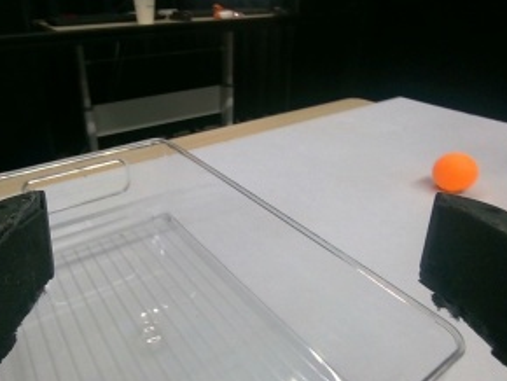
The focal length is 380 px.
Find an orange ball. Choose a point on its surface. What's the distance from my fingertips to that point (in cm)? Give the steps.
Where the fingertips would meet: pixel (235, 205), depth: about 11.4 cm
Orange ball: pixel (457, 166), depth: about 37.9 cm
Ahead = object depth - fingertip depth = 37.9 - 11.4 = 26.5 cm
Right of the fingertips: about 24.6 cm
Down from the fingertips: about -2.1 cm
Straight-line distance = sqrt(ahead^2 + right^2 + down^2) = sqrt(26.5^2 + 24.6^2 + (-2.1)^2) = 36.2 cm
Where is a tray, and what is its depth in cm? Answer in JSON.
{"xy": [201, 297], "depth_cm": 27.0}
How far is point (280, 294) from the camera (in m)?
0.273
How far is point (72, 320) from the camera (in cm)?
25.3
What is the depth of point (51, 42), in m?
1.015
